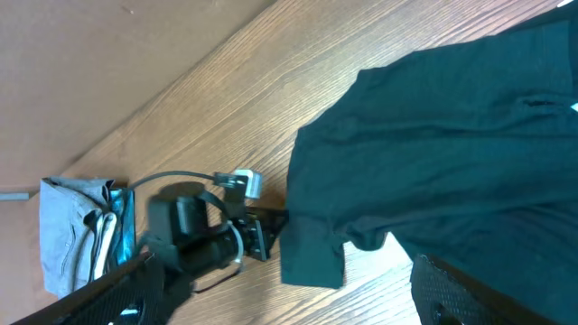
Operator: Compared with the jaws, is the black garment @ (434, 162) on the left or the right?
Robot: right
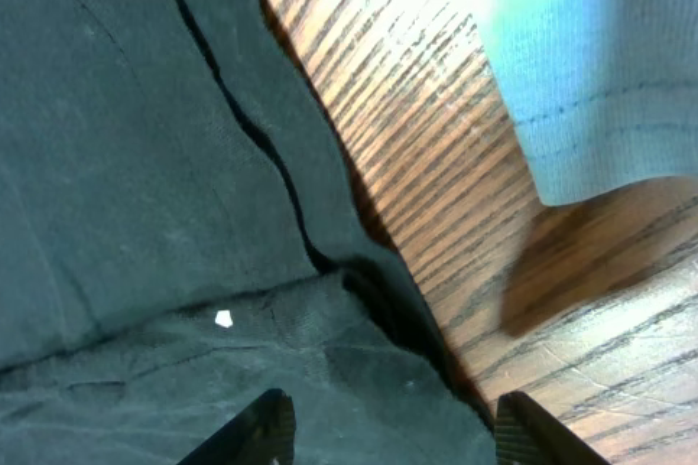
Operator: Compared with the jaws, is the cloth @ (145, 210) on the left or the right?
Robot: left
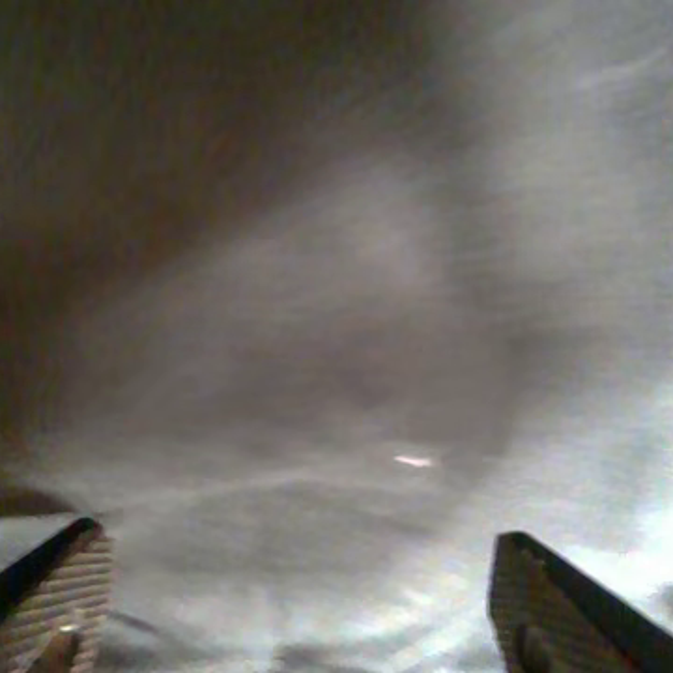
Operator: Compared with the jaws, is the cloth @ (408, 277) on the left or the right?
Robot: right
